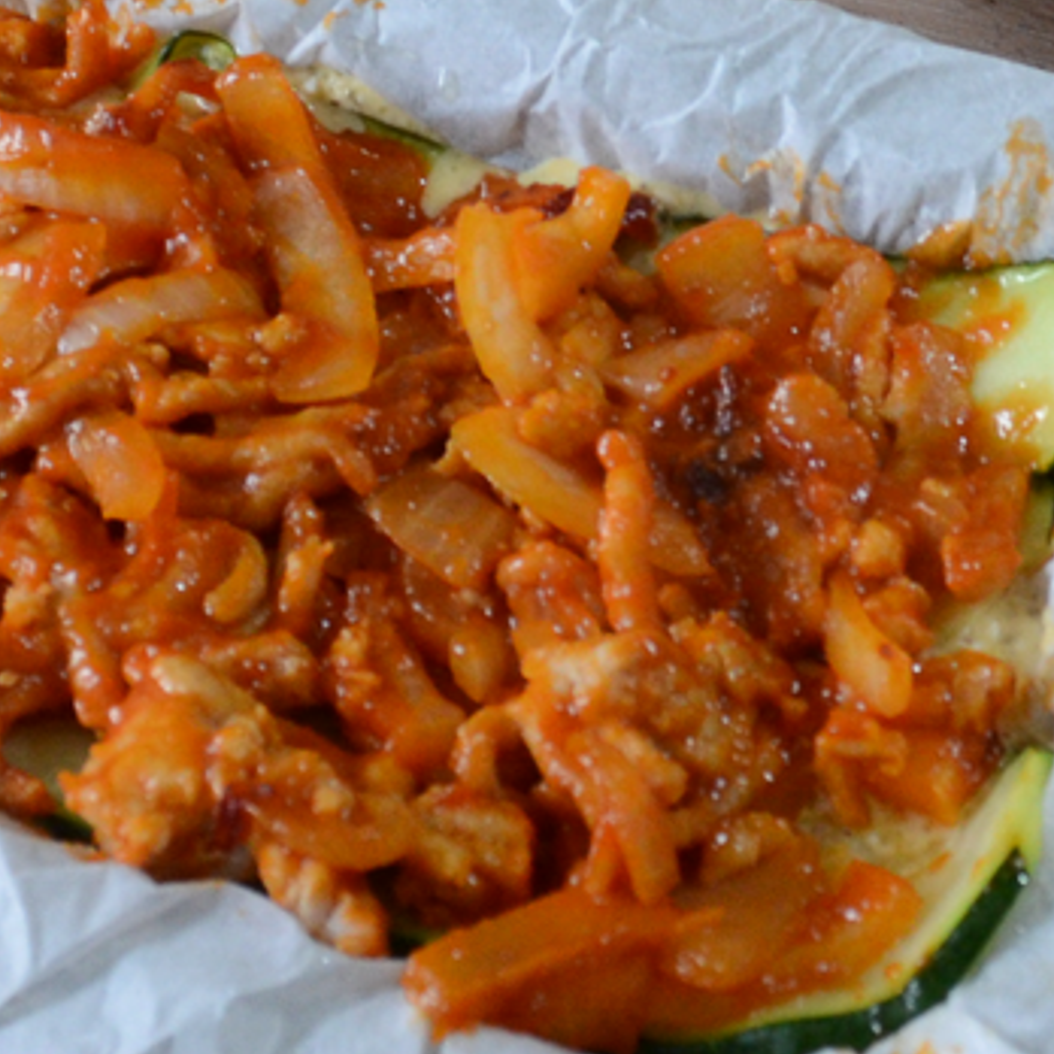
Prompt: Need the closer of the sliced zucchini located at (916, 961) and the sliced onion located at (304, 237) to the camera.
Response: The sliced zucchini.

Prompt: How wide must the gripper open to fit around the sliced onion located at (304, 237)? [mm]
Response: Approx. 12 millimeters.

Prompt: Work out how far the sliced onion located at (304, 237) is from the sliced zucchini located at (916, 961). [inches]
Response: Approx. 4.9 inches.

